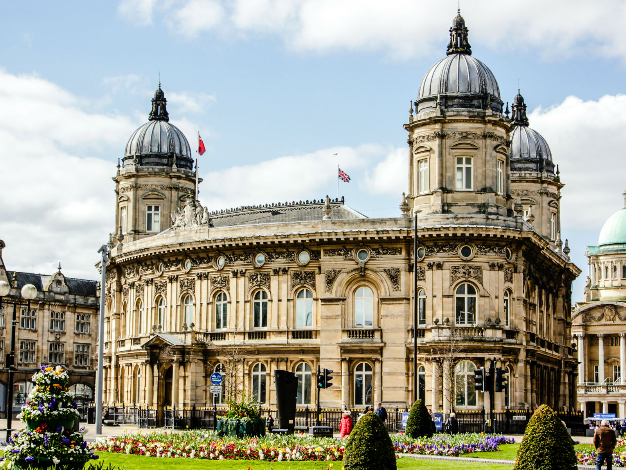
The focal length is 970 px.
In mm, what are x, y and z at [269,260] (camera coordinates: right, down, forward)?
(-2784, 1651, 62573)

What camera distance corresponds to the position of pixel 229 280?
63801mm

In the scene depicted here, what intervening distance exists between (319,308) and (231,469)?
31.9 m

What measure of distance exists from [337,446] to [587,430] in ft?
95.4

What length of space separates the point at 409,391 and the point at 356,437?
3531 cm

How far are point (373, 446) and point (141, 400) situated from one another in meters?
46.1

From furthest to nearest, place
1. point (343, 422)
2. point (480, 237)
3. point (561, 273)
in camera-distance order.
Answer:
point (561, 273) > point (480, 237) > point (343, 422)

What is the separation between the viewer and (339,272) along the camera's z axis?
198ft

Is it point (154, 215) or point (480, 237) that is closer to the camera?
point (480, 237)

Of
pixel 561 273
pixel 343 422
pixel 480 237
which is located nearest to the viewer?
pixel 343 422

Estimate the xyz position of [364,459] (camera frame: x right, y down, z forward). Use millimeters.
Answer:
(1205, 5294, 22918)

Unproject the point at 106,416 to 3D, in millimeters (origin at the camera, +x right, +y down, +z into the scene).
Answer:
(-14180, 12487, 66802)

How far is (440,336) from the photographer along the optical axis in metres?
56.9

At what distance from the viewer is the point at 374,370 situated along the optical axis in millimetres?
58862

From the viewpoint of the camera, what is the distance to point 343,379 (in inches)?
2316

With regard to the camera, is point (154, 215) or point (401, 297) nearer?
point (401, 297)

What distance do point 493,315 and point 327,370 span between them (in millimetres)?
12328

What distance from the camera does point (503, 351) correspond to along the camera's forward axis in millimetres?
56991

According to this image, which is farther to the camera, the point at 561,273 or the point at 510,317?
the point at 561,273

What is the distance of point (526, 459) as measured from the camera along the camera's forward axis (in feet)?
72.0

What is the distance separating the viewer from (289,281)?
61943mm

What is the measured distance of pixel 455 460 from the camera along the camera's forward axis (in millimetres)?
33482

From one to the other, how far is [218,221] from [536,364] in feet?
82.2
